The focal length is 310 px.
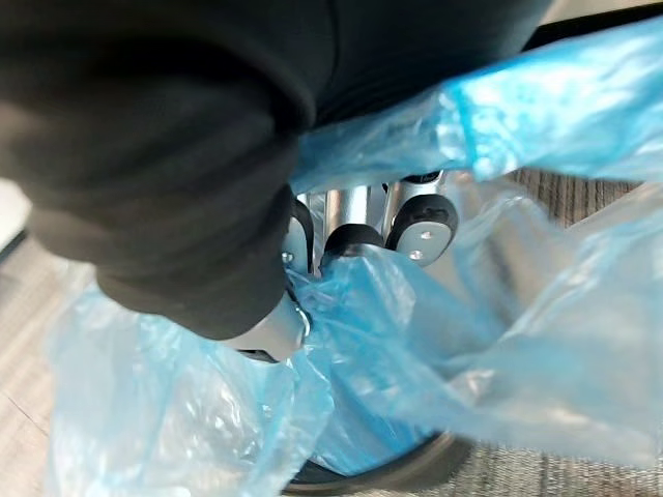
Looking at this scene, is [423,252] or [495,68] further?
[423,252]

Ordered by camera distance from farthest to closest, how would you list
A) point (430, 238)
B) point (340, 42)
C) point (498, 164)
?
point (430, 238) → point (498, 164) → point (340, 42)

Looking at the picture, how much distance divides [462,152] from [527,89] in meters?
0.02

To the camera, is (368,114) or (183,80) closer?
(183,80)

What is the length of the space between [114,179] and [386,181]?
0.236 ft

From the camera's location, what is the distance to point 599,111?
78 mm

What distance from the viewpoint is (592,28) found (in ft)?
0.27

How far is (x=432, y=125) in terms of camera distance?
0.08 m

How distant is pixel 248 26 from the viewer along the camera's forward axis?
0.05 metres

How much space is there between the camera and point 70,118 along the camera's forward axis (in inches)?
1.69

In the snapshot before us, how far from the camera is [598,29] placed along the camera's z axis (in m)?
0.08

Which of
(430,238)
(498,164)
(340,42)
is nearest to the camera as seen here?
(340,42)

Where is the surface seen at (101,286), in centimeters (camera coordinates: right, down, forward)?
(-5.1, 0.6, 7.1)

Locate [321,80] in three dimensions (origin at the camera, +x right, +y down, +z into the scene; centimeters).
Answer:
(0.0, -3.7, 6.4)

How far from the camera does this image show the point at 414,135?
3.10 inches

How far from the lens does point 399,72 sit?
0.219 ft

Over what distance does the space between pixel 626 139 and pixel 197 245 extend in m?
0.12

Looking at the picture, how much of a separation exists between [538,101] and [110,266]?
10.0 centimetres

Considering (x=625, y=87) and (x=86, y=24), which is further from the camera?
(x=625, y=87)

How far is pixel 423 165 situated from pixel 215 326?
74mm

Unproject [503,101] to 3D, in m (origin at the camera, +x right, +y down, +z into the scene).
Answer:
(0.041, -0.036, 0.071)

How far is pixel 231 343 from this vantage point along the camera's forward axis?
0.10m

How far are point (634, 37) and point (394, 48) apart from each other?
5.4 centimetres
